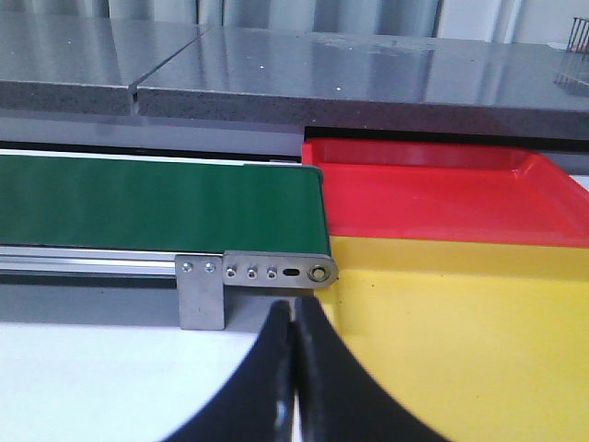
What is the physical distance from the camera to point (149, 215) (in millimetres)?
357

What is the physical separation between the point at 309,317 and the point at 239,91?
0.522 meters

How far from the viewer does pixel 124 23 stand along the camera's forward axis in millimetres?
1049

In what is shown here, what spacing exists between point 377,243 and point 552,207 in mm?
265

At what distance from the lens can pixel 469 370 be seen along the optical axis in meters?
0.324

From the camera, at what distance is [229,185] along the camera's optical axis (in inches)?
16.15

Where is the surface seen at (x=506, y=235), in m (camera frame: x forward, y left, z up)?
(0.422, -0.199, -0.023)

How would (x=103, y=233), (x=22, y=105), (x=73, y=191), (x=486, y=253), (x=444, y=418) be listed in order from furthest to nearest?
(x=22, y=105) → (x=486, y=253) → (x=73, y=191) → (x=103, y=233) → (x=444, y=418)

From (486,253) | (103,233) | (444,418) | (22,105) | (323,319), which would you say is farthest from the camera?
(22,105)

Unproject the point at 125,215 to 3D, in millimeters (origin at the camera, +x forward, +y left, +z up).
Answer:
(355, 129, -4)

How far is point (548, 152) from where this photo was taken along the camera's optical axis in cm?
63.9

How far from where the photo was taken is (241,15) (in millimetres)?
1127

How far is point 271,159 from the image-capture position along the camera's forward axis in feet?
2.118

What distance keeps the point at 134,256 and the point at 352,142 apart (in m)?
0.376

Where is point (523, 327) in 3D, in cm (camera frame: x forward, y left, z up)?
(36.4, -18.4, -9.3)

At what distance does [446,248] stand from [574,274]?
0.121 metres

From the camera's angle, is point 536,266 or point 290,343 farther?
point 536,266

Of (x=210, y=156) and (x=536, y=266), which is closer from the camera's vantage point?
(x=536, y=266)

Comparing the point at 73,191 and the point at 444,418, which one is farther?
the point at 73,191

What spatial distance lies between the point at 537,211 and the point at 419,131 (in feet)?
0.566

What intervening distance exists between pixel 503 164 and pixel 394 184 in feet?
0.561

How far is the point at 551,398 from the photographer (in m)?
0.306

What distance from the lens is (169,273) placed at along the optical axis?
1.062 ft
